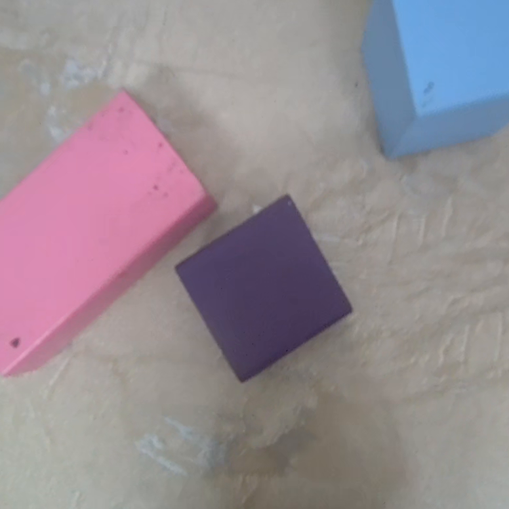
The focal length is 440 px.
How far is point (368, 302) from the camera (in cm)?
11.8
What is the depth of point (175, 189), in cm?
10.0
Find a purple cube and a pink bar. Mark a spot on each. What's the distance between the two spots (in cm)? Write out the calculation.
Purple cube: pixel (260, 280), depth ≈ 10.1 cm
Pink bar: pixel (27, 277), depth ≈ 10.0 cm
Difference across the image ≈ 5.2 cm
Depth difference = 10.1 − 10.0 = 0.1 cm
Distance = √(difference across the image² + depth difference²) = √(5.2² + 0.1²) = 5.2 cm
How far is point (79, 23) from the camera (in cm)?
11.4
